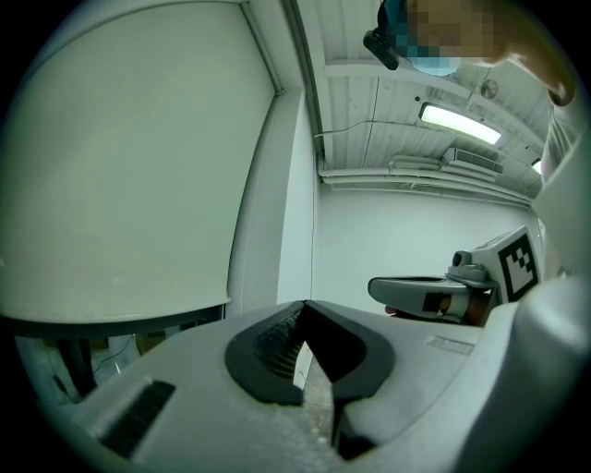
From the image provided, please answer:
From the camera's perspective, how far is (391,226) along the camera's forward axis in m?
1.77

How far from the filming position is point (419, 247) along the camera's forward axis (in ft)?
5.27

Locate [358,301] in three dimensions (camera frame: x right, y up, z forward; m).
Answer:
(0.789, -0.858, 1.636)

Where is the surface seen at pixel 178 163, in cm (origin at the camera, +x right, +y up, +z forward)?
(-29.2, 17.9, 25.5)

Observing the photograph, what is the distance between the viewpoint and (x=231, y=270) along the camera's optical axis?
52.3 cm

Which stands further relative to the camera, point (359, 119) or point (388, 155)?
point (388, 155)

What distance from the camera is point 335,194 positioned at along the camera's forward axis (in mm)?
2032

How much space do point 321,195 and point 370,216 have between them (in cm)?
79.0

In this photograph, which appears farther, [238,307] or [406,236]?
[406,236]

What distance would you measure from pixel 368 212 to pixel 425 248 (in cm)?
99.8

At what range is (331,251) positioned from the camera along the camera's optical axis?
6.060 feet

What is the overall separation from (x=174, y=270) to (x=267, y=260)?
300 mm

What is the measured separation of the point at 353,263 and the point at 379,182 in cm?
127.1

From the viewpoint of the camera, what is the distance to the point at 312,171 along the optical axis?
125.1cm

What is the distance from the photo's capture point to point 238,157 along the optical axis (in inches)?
19.54

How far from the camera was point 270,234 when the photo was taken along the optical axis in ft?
1.71

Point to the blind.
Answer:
(129, 166)

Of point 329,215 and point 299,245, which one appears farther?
point 329,215
